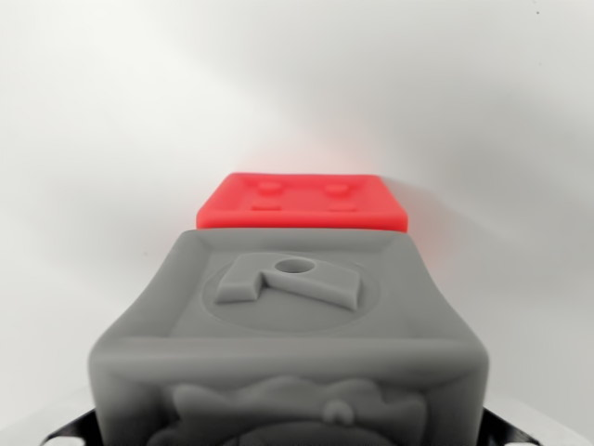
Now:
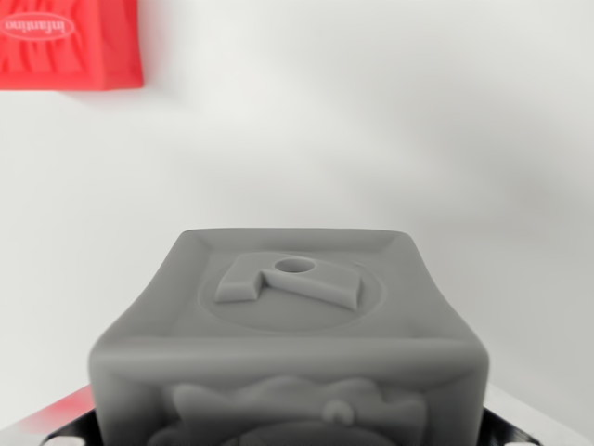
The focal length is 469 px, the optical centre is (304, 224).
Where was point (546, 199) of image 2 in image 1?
out of view
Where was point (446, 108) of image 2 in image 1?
out of view
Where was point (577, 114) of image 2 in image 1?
out of view
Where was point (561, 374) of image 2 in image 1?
out of view
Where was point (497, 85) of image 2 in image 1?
out of view
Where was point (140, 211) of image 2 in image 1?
out of view
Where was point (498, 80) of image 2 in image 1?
out of view
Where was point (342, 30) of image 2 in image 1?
out of view
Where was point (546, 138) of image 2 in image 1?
out of view
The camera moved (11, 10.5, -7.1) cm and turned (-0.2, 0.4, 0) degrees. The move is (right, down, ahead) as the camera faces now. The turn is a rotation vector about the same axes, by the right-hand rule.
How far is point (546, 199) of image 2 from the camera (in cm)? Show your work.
Match in image 1: out of view, so can't triangulate
Depth ≈ 26.8 cm
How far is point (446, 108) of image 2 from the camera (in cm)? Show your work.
Match in image 1: out of view, so can't triangulate
Depth ≈ 25.4 cm
